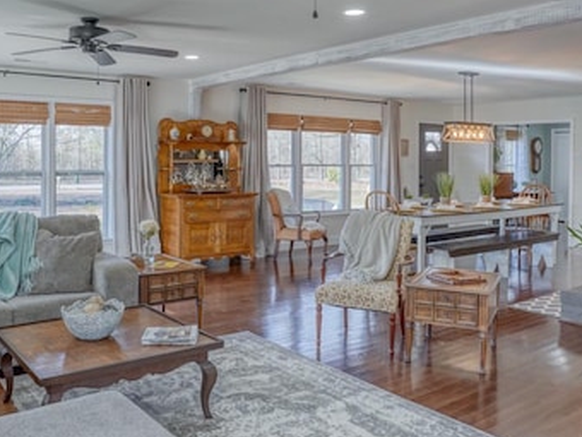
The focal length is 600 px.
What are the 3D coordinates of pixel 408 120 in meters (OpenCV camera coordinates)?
(2.04, -1.72, 10.46)

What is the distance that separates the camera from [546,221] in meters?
7.91

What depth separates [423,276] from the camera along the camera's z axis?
4.17 metres

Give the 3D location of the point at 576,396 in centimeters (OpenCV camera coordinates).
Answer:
(163, 101, 356)

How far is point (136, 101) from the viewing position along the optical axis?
7194 mm

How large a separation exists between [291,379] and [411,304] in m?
0.95

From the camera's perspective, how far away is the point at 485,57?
611 centimetres

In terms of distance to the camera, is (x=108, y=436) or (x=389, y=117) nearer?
(x=108, y=436)

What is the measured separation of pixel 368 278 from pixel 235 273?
3101 mm

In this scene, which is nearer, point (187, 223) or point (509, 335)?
point (509, 335)

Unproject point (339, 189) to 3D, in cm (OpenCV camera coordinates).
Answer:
(78, -48, 962)

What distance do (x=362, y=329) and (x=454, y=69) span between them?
360cm

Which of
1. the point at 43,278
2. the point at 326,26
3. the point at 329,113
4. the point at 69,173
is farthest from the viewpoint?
the point at 329,113

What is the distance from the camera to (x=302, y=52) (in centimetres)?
588

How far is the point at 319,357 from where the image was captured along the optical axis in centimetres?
413

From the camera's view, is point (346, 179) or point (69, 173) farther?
point (346, 179)

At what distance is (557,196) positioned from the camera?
1237cm

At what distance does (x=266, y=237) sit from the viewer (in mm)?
8358

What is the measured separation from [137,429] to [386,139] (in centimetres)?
848

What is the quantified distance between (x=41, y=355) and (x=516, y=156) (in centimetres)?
1108

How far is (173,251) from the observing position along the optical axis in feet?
24.1

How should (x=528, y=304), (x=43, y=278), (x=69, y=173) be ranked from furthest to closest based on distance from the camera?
(x=69, y=173), (x=528, y=304), (x=43, y=278)

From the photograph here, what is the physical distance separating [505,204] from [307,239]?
235 cm
